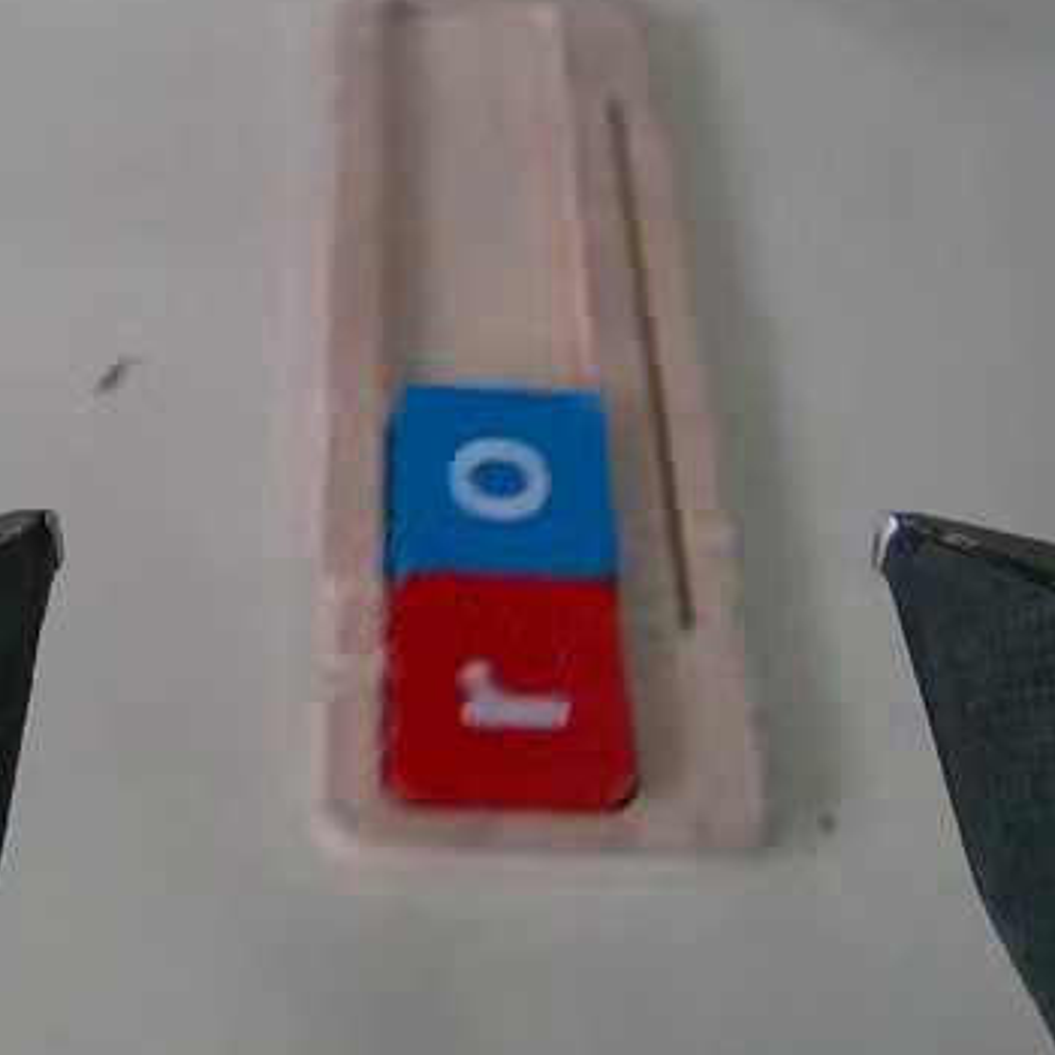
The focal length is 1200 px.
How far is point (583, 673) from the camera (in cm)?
16.2
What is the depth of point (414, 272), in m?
0.201
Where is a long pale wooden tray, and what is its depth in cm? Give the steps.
Pixel: (501, 221)
Opposite edges: (324, 420), (709, 420)
Apparent span = 709 - 324 = 385 px
True span ≈ 6.1 cm
Distance from the camera = focal length * true span / apparent span = 1200 * 6.1 / 385 = 19.0 cm
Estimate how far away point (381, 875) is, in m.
0.150
